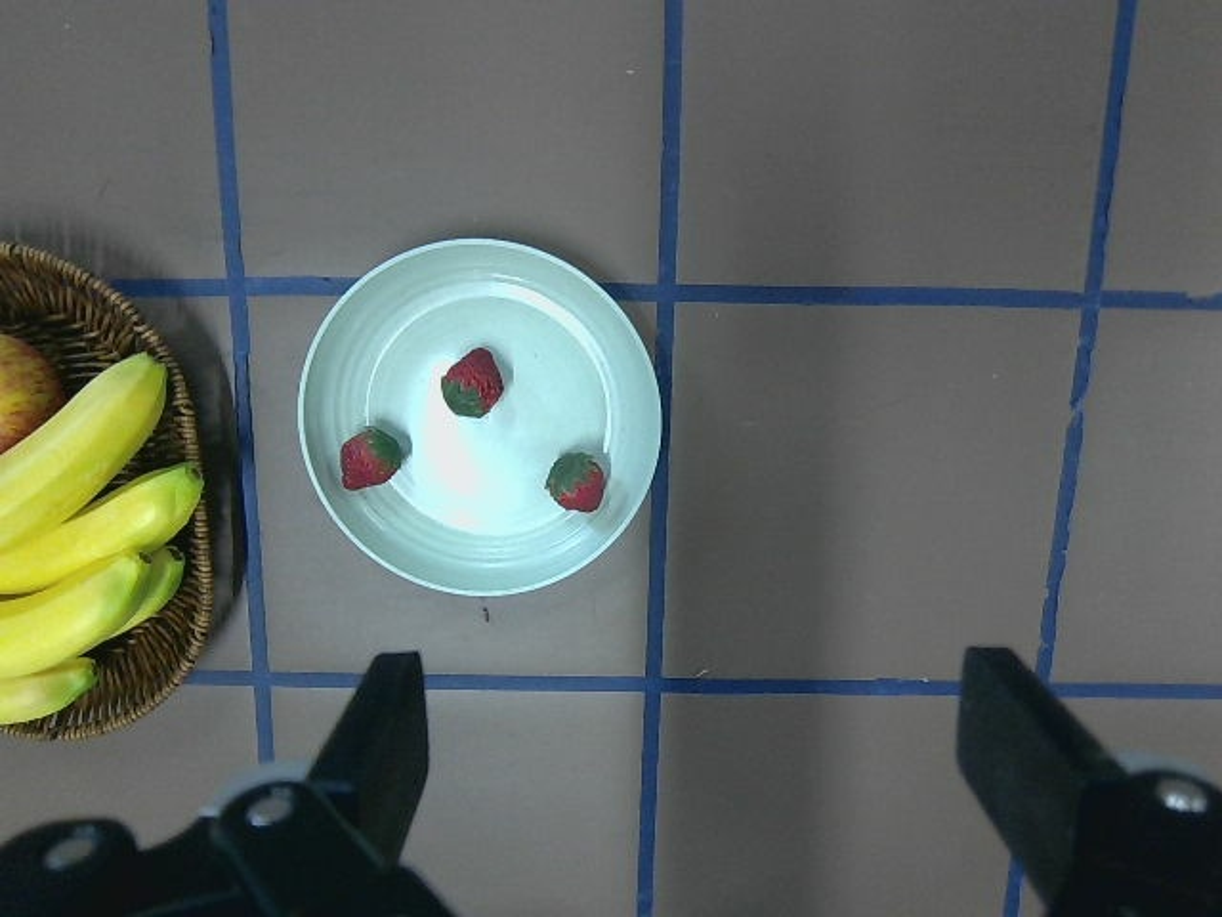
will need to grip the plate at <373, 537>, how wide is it 0.196 m.
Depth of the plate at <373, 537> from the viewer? 0.500 m.
